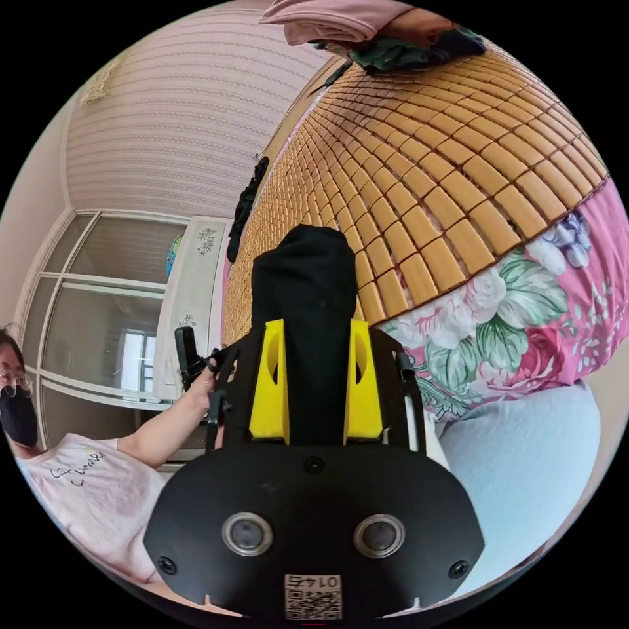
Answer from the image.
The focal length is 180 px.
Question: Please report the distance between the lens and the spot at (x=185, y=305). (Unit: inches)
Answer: 47.4 inches

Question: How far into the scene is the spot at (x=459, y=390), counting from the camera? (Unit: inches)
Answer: 3.7 inches

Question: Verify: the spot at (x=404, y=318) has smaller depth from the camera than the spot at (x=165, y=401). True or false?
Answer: true

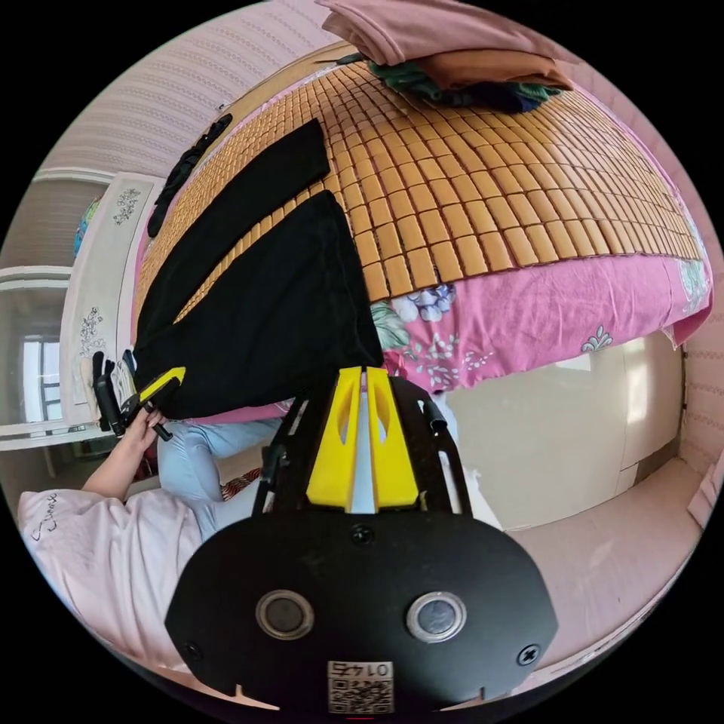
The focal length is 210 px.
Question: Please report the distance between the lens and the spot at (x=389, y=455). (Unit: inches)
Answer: 2.7 inches

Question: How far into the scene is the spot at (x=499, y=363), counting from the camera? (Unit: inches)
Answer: 6.6 inches

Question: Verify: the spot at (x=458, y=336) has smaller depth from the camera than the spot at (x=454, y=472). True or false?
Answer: false

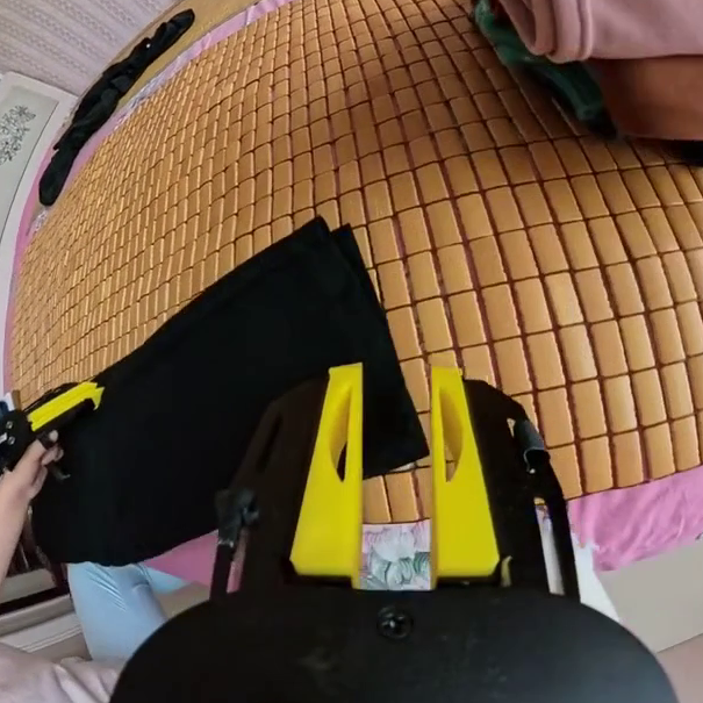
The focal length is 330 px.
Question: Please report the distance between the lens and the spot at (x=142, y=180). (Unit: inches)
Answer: 16.7 inches

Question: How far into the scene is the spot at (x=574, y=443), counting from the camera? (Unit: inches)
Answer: 6.7 inches

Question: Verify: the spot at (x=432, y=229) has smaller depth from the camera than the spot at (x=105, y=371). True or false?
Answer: true

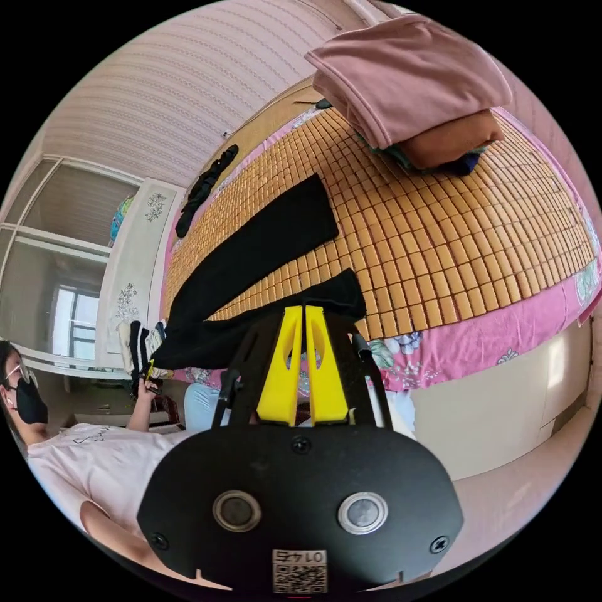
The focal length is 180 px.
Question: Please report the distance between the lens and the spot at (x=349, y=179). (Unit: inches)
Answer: 12.2 inches

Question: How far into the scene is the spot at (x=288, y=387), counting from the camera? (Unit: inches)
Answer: 2.6 inches

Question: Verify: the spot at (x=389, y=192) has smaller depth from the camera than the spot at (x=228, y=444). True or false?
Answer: false

